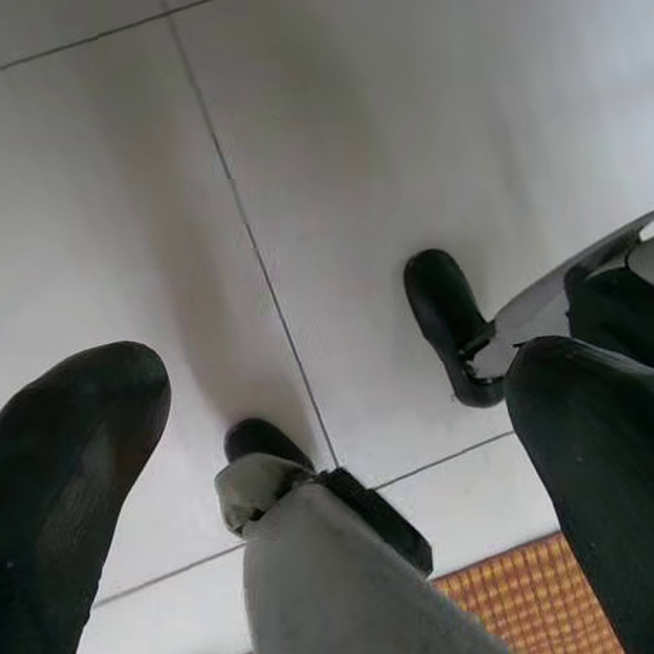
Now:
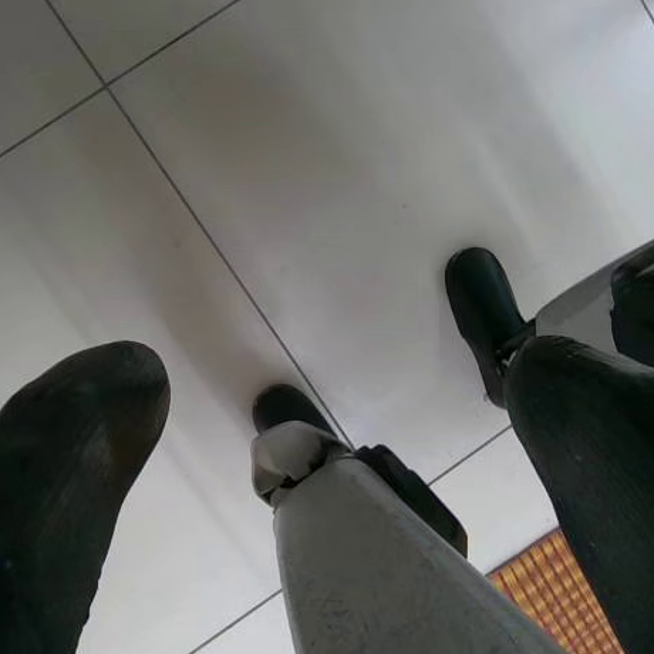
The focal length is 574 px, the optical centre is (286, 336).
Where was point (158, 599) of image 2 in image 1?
hidden
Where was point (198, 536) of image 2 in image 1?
[162, 479]
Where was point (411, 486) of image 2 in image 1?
moved
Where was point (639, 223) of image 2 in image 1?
hidden
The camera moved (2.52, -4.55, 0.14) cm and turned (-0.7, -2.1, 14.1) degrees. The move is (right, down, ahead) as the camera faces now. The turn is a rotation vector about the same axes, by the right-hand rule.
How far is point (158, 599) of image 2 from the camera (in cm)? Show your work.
Same point in image 1: hidden, so can't triangulate
Estimated depth ≈ 61.9 cm
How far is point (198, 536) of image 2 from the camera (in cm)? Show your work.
Same point in image 1: (162, 479)
Lens distortion: small
Corrected for the turn = (162, 479) rotated by (0.7, 2.1, -14.1) degrees = (221, 494)
Parallax in y = 494 - 536 = -42 px
Pixels from centre = 494 - 336 = 158 px
Depth = (focal length × move down - pixels from centre × move ahead) / parallax = (574 × (-4.55) - 158 × 0.14) / (-42) = (-2611.7 - 22.12) / (-42) = -2633.82 / (-42) = 62.7 cm
